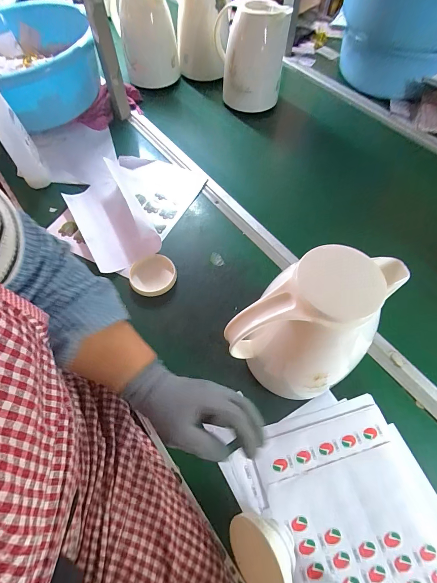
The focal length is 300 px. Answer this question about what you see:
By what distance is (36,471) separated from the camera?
0.668 ft

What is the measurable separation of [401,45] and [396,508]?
998 millimetres

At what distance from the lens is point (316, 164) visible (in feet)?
2.525

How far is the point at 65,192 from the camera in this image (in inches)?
23.57

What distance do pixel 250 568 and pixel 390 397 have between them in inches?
11.17

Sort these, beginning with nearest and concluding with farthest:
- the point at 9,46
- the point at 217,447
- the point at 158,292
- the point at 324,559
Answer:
the point at 217,447, the point at 324,559, the point at 158,292, the point at 9,46

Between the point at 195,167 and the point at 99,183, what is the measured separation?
20.3 cm

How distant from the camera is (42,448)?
0.214m

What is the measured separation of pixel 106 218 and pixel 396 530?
65.6cm

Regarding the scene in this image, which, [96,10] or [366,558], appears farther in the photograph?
[96,10]

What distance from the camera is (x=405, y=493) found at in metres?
0.369

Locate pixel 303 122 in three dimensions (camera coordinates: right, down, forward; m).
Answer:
(0.205, -0.408, 0.717)

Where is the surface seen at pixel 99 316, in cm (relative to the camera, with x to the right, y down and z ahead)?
(-13.1, 2.8, 32.8)

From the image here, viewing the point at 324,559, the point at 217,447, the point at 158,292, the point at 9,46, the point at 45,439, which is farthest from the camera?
the point at 9,46

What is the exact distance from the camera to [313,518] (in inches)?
14.14

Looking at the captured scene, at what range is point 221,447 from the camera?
0.303 metres

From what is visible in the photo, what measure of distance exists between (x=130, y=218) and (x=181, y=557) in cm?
48.1

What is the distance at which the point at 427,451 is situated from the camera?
0.402 m

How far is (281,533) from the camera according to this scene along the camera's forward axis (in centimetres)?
32.1

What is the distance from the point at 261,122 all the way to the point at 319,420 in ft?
2.198

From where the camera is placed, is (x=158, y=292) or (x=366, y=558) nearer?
(x=366, y=558)

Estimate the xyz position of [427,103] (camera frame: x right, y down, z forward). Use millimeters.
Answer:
(510, -460, 726)
